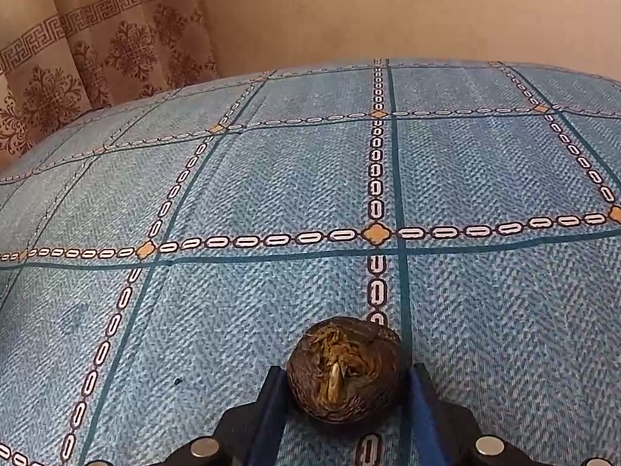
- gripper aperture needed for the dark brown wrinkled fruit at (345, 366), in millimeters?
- 36 mm.
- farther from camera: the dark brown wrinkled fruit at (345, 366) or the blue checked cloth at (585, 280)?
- The blue checked cloth.
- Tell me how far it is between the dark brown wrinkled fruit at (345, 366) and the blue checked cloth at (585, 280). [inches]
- 4.4 in.
